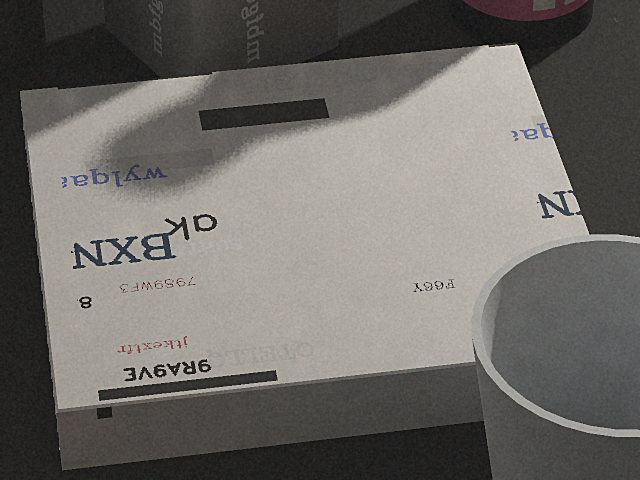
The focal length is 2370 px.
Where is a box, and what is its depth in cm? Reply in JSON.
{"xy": [281, 246], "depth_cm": 83.6}
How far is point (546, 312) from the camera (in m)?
0.760
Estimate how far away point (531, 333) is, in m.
0.761
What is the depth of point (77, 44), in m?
0.973
